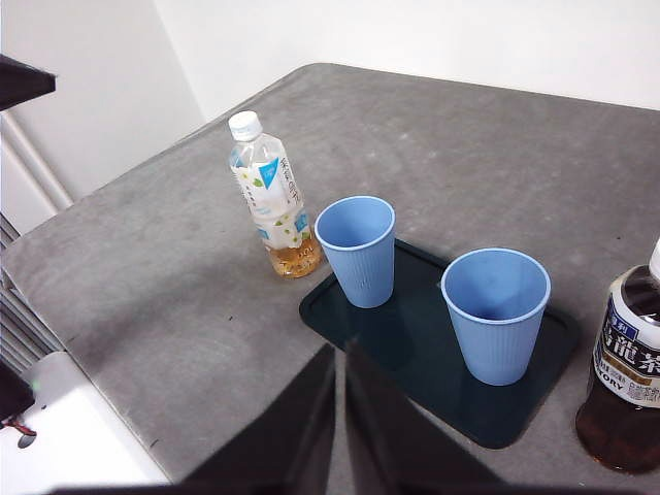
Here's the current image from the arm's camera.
Q: To swap the places of the bottle at pixel (260,165) and the blue cup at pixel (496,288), which way in the image must the bottle at pixel (260,165) move, right or left?
[A] right
[B] left
A: [A]
Q: If something struck the blue cup on its left as seen in the photo, would the blue cup move toward the middle or the edge of the frame?
[A] the middle
[B] the edge
A: [B]
Q: In a top-to-bottom list of what's in the photo, would the blue cup be placed after the bottle at pixel (260,165)?
[A] yes
[B] no
A: [A]
